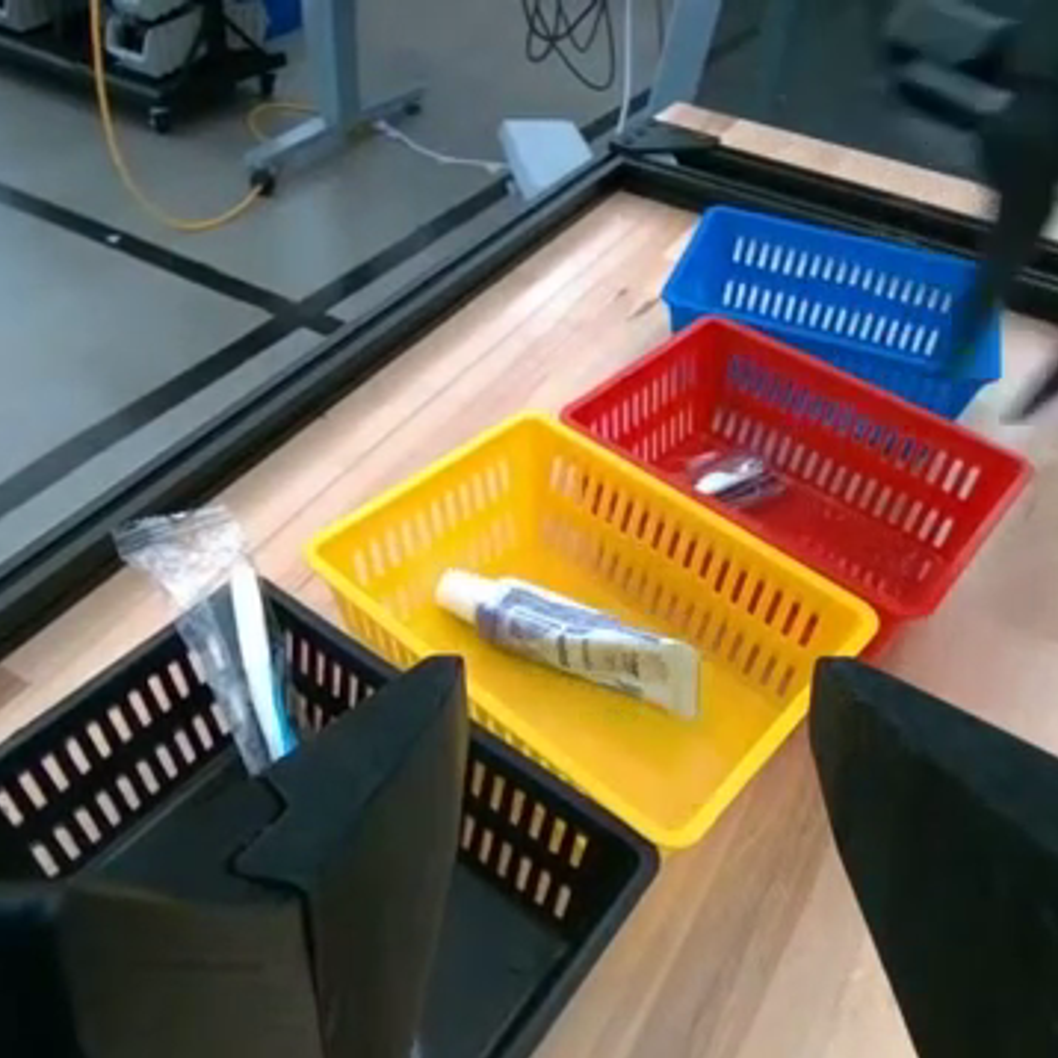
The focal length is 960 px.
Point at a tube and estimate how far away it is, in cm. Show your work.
Pixel: (639, 663)
Edge pixels: (439, 587), (696, 685)
Size in the image = sqrt((696 - 439)**2 + (685 - 587)**2) = 275 px
Physical size ~ 9.9 cm
Distance = focal length * physical size / size in the image = 960 * 9.9 / 275 = 34.6 cm
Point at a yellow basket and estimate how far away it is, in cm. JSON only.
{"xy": [527, 506], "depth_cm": 37.7}
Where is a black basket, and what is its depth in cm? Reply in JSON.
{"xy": [60, 796], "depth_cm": 26.2}
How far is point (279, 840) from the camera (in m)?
0.066
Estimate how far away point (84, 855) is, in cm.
27.3
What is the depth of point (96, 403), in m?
1.778
